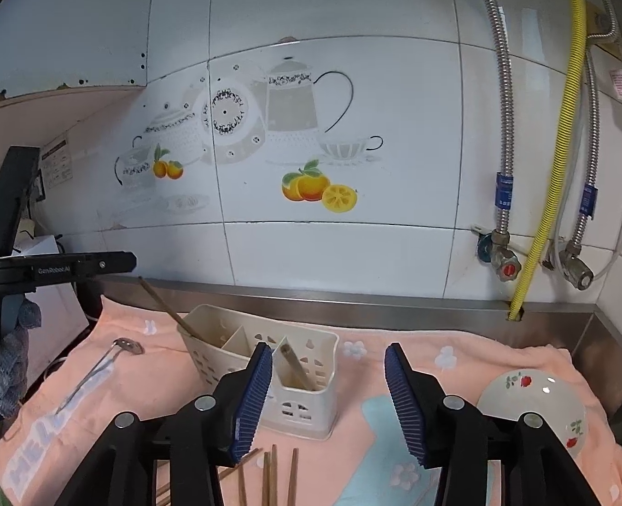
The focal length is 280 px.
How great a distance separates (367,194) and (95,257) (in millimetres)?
308

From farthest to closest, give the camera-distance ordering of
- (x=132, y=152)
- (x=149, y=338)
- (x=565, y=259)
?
1. (x=149, y=338)
2. (x=132, y=152)
3. (x=565, y=259)

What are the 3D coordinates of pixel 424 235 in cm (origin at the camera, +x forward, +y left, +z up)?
(35.4, -15.0, 2.5)

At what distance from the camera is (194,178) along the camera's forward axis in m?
0.395

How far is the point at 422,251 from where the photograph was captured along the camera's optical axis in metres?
0.365

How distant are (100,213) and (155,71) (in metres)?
0.312

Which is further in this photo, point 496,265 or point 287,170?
point 287,170

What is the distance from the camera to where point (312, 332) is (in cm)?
30.3

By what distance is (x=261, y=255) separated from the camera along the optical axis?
1.391 ft

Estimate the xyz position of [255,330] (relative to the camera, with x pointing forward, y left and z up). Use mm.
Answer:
(338, 70, -95)

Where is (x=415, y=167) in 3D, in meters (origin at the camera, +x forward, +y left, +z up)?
(0.323, -0.127, 0.108)

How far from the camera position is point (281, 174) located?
36.6cm

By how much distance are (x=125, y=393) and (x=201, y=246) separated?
28.9 cm

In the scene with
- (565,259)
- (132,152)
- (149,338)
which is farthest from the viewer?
(149,338)

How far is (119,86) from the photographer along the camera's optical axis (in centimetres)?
29.3

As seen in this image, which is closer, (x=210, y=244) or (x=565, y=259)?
(x=565, y=259)

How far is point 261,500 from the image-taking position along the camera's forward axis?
0.227m

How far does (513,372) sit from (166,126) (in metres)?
0.649

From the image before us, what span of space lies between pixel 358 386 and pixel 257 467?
0.626 ft

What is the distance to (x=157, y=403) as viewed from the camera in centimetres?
35.3

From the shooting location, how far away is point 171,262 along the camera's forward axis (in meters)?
0.473

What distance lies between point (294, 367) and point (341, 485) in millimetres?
159

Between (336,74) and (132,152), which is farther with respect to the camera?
(132,152)
